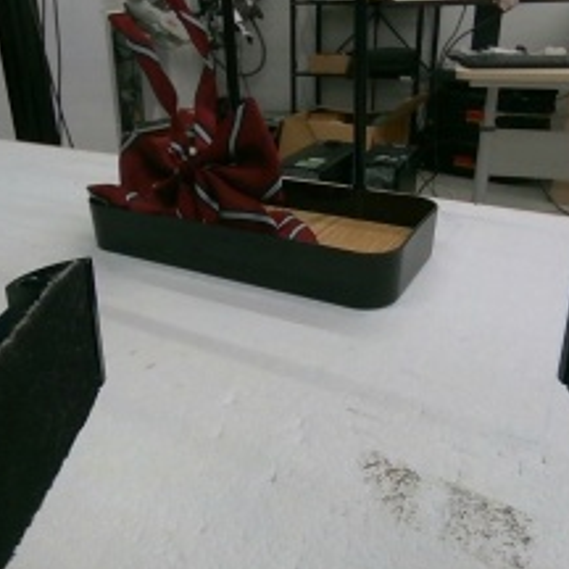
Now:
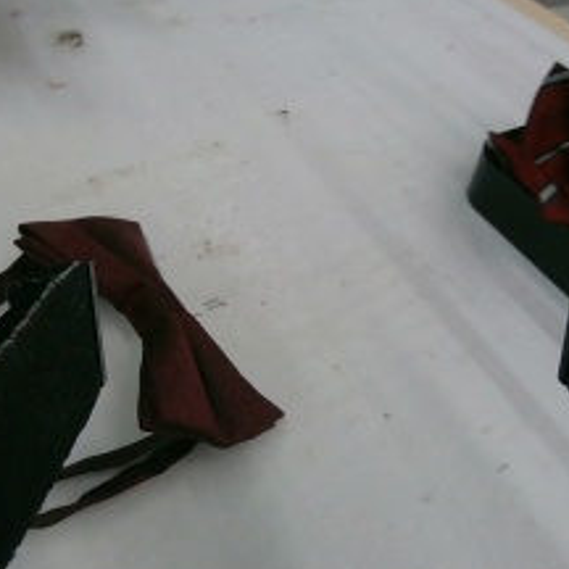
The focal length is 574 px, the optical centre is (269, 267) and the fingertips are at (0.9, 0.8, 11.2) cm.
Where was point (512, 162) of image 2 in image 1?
[113, 199]
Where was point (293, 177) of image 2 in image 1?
out of view
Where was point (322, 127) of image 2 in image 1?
out of view
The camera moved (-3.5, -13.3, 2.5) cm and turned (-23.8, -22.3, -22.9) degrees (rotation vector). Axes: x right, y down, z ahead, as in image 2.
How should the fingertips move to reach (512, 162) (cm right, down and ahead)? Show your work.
Same point in image 1: (113, 199)
Lens distortion: small
Corrected for the turn = (113, 199) rotated by (23.8, 22.3, 22.9) degrees = (429, -83)
Disparity in y = -83 - 162 = -245 px
Pixels from centre = -83 - 267 = -350 px
Depth = (focal length * move down - pixels from centre * move ahead) / disparity = (574 * (-13.3) - (-350) * 2.5) / (-245) = (-7634.2 - (-875)) / (-245) = -6759.2 / (-245) = 27.6 cm
Right of the camera = (x - centre x) * depth / focal length = (512 - 269) * 27.6 / 574 = 11.7 cm
Down from the camera = (y - centre y) * depth / focal length = (162 - 267) * 27.6 / 574 = -5.0 cm
Offset = (right, down, depth) - fingertips = (11.7, -5.0, 27.6) - (0.9, 0.8, 11.2) = (10.8, -5.8, 16.4) cm
Would closing now pinch that exact spot? no
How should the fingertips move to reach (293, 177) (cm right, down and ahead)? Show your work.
Same point in image 1: out of view, so can't triangulate
Depth ~ 30.3 cm
Right of the camera = (x - centre x) * depth / focal length = (293 - 269) * 30.3 / 574 = 1.3 cm
Down from the camera = (y - centre y) * depth / focal length = (177 - 267) * 30.3 / 574 = -4.8 cm
Offset = (right, down, depth) - fingertips = (1.3, -4.8, 30.3) - (0.9, 0.8, 11.2) = (0.4, -5.6, 19.1) cm
Would closing now pinch that exact spot? no
